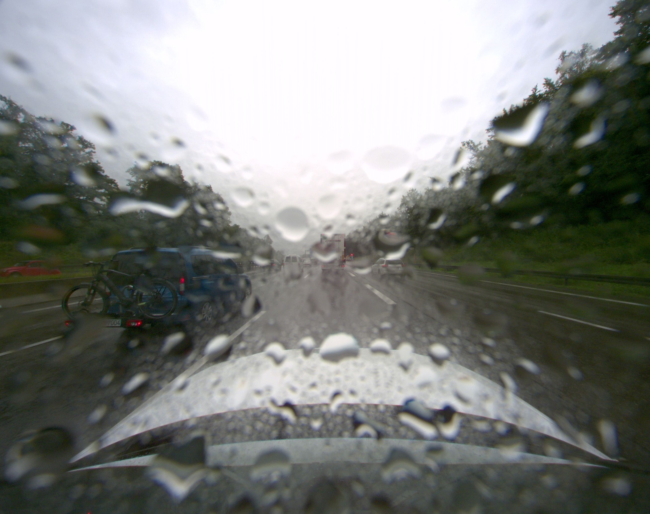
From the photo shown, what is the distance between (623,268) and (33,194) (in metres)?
71.7

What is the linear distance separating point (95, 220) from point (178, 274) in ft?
192

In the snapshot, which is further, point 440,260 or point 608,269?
point 440,260

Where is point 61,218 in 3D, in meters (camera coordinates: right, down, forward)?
(-47.06, -6.39, 42.69)

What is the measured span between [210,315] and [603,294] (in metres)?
13.9

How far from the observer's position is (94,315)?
3.77m

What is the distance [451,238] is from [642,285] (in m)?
37.1

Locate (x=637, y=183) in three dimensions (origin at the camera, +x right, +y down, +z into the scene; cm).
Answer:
(1905, -440, 1502)

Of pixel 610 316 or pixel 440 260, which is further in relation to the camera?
pixel 440 260

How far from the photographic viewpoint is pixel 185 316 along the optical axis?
4.31 m

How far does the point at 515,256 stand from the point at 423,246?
38.3 meters

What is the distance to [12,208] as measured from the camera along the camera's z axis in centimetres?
3503

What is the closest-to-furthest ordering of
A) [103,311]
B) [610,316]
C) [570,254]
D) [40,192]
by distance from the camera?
[103,311] < [610,316] < [570,254] < [40,192]

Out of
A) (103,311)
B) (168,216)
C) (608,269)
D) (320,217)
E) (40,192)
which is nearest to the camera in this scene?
(103,311)

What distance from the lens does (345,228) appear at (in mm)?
24957

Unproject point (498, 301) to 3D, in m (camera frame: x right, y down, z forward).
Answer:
(5.57, 1.47, 8.01)

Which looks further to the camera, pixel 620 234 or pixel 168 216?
pixel 168 216

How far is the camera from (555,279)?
12.9 metres

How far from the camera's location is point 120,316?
3.69 meters

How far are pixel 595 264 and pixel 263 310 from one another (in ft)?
56.8

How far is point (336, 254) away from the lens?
82.0ft

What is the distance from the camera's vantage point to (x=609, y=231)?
15.4m

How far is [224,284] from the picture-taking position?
6.27 meters
